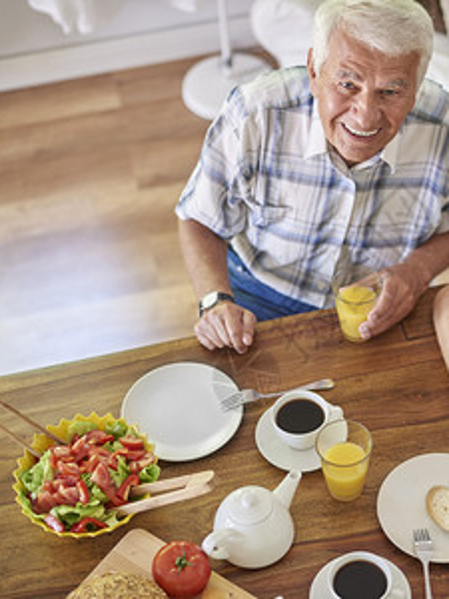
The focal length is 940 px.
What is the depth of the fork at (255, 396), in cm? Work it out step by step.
Endpoints: (220, 402), (334, 387)
True size ≈ 20.7 cm
Size in the image = √((334 − 220)² + (402 − 387)²) = 115 px
Depth = focal length × true size / size in the image = 940 × 20.7 / 115 = 169.2 cm
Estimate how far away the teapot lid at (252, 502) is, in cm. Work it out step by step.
Endpoints: (226, 506), (273, 506)
True size ≈ 7.2 cm
Size in the image = 273 − 226 = 47 px
Depth = focal length × true size / size in the image = 940 × 7.2 / 47 = 144.0 cm
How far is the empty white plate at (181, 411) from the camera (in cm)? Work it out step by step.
Endpoints: (120, 411), (243, 411)
True size ≈ 22.0 cm
Size in the image = 243 − 120 = 123 px
Depth = focal length × true size / size in the image = 940 × 22.0 / 123 = 168.1 cm
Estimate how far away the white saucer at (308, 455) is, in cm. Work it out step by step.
Endpoints: (259, 419), (342, 419)
True size ≈ 14.2 cm
Size in the image = 342 − 259 = 83 px
Depth = focal length × true size / size in the image = 940 × 14.2 / 83 = 160.8 cm
